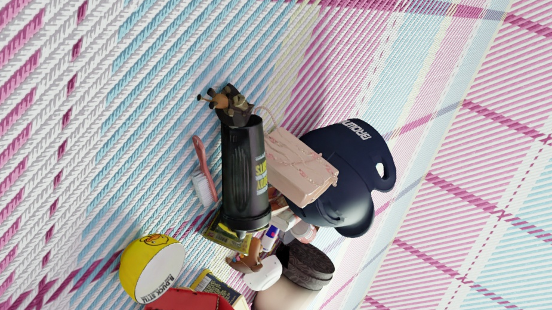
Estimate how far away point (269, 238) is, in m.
1.35
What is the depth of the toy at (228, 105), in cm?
86.4
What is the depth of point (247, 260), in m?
1.25
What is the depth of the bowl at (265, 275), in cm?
141.0
